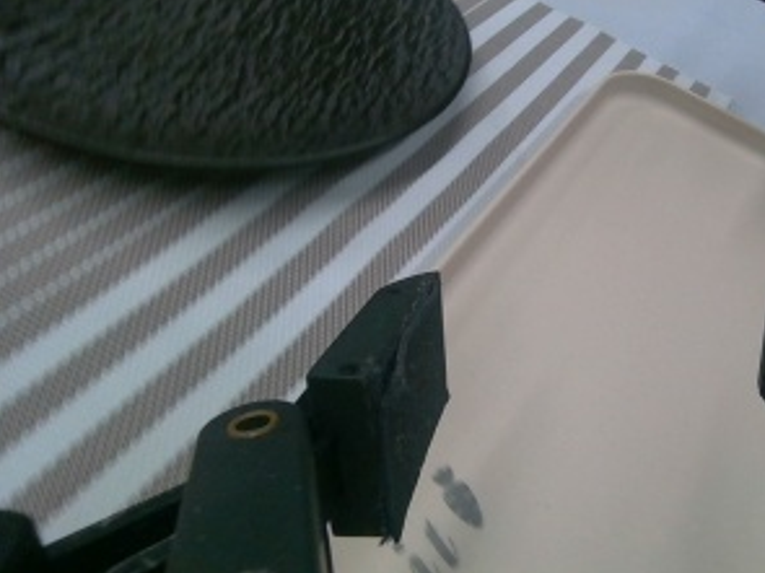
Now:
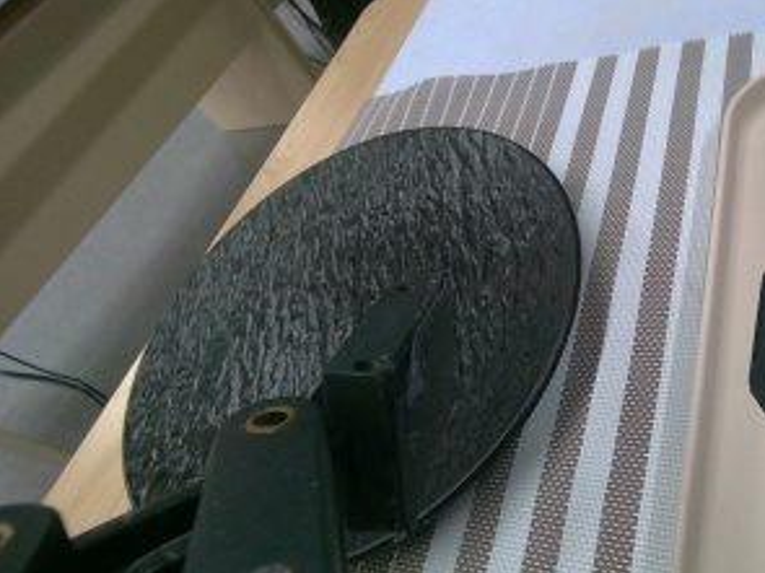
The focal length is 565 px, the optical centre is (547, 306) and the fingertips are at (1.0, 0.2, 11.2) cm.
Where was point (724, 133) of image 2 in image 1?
[590, 94]
